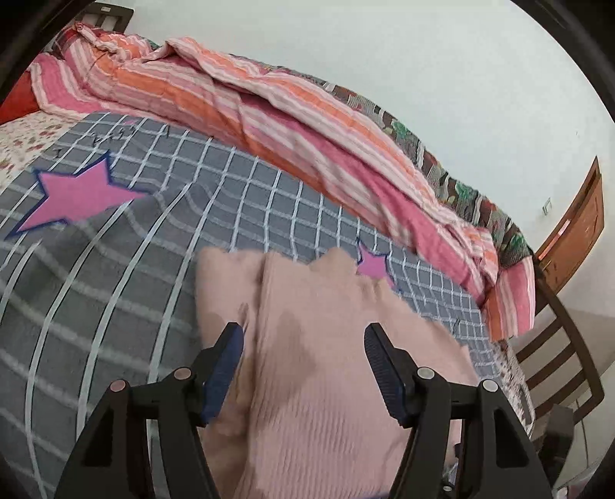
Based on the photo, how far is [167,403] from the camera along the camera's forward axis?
0.182 feet

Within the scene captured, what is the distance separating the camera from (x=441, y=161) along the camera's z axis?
0.596 metres

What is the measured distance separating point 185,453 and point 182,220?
230 mm

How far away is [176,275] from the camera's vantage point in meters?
0.174

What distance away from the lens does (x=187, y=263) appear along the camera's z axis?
19.0 cm

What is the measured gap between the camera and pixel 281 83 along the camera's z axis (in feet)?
1.143

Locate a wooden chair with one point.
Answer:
[578, 341]

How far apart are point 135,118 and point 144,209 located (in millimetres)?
237

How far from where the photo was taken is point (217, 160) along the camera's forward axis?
0.318 meters

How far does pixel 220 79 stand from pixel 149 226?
1.076 ft

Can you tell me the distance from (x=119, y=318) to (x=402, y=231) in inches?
19.77

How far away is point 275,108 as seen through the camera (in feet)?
1.178

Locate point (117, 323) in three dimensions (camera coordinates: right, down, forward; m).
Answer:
(-0.122, 0.037, 0.115)

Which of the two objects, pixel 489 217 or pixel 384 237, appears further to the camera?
pixel 489 217

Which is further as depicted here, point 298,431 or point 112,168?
point 112,168

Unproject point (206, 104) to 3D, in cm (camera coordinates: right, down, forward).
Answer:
(-17.9, -29.7, 32.9)

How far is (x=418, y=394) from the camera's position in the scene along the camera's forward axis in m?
0.066

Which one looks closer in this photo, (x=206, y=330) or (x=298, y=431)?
(x=298, y=431)
